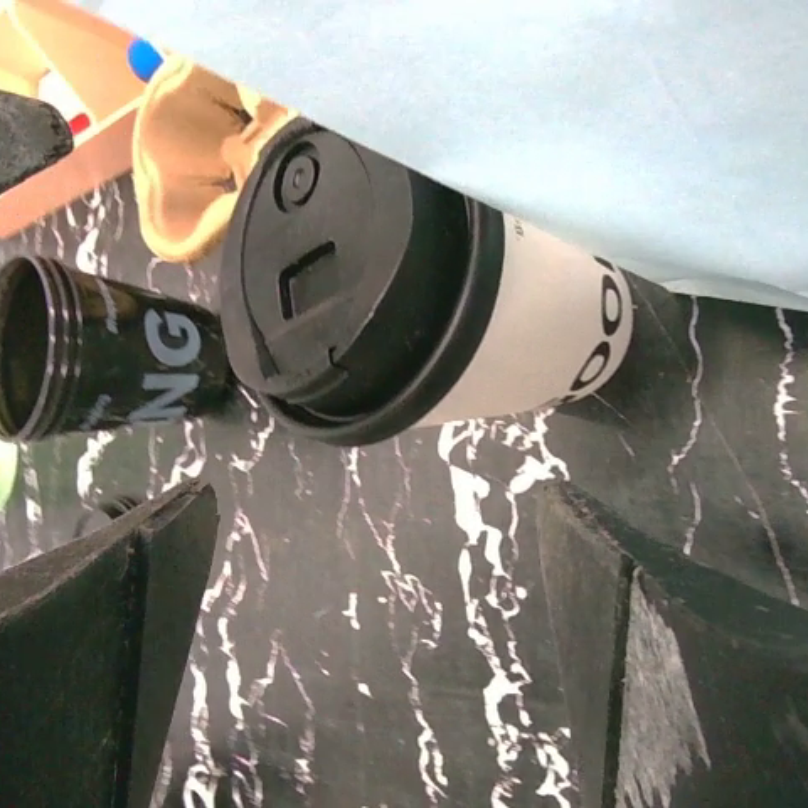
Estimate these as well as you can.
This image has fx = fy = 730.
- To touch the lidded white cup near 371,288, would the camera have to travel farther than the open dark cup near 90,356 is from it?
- No
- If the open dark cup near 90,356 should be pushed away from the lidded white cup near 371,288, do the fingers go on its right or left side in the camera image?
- Right
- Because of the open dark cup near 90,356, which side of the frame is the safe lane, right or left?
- Right
